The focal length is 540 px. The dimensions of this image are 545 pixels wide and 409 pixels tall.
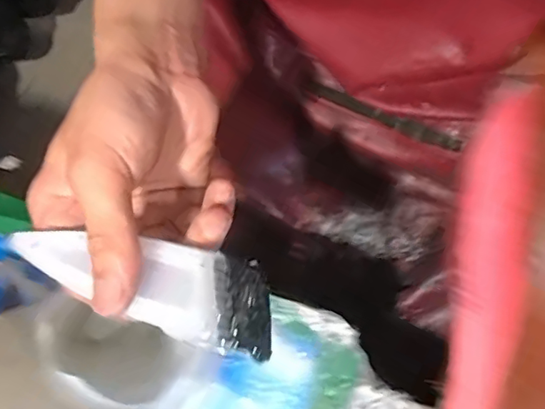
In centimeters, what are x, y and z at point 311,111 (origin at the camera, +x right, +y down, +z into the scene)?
(3.5, -8.5, 48.6)

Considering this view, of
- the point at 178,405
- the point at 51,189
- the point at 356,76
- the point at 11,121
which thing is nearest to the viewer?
the point at 51,189

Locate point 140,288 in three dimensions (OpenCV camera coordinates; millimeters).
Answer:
(-60, 38, 253)

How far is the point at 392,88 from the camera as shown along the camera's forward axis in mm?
401

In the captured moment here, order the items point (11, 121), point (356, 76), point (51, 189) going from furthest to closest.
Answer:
1. point (11, 121)
2. point (356, 76)
3. point (51, 189)

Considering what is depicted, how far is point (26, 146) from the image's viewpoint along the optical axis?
139.0 cm

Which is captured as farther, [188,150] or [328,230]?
[328,230]

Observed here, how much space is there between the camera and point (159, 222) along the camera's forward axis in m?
0.300

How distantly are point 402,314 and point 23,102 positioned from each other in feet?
3.838

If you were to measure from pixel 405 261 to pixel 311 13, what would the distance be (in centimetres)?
26.5

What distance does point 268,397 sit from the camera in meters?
0.368

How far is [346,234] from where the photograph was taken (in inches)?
20.18

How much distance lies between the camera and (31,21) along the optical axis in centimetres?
129.1

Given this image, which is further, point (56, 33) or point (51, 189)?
point (56, 33)

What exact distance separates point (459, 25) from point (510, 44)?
35mm

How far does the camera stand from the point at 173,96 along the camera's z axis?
0.933 ft

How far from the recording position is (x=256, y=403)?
368mm

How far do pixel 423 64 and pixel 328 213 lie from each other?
0.188 meters

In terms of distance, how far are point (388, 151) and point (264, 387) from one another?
22.7 cm

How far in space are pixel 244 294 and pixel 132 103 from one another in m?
0.105

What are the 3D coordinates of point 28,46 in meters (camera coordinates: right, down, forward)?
(-0.574, -0.375, 1.304)

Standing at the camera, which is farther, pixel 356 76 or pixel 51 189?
pixel 356 76

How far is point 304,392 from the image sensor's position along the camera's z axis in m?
0.366
